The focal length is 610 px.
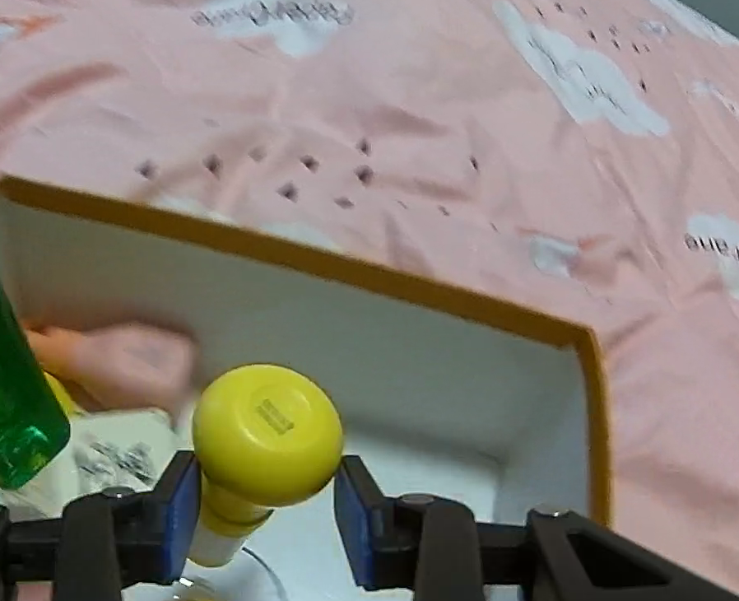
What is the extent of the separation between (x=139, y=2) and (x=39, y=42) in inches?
5.64

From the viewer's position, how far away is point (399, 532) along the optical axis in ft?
0.326

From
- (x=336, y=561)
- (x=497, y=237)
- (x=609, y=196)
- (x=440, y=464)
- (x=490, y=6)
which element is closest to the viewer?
(x=336, y=561)

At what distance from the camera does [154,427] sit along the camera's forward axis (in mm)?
283

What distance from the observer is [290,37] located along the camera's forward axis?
56.3 centimetres

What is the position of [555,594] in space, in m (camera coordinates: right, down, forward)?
(0.025, 0.036, 0.069)

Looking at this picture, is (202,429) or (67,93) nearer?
(202,429)

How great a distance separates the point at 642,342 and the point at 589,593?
1.044 ft

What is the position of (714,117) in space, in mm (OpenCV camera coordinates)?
(475, -245, 717)

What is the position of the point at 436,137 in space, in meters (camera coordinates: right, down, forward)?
(0.057, -0.133, 0.495)

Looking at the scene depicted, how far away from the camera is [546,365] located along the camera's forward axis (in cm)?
28.9

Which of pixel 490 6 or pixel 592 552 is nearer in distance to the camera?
pixel 592 552

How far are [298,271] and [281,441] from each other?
0.518ft

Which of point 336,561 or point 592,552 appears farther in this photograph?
point 336,561

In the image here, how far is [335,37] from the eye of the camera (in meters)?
0.553

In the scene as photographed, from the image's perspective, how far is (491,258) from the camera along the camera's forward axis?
1.239 feet

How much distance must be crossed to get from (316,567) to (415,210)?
234 mm

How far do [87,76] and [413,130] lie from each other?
10.84 inches

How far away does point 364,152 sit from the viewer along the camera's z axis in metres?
0.488

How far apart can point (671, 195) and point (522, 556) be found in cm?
57.3

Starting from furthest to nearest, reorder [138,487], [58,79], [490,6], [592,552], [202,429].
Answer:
[490,6], [58,79], [138,487], [202,429], [592,552]

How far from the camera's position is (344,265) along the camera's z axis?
269mm

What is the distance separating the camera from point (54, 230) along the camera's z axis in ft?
0.907
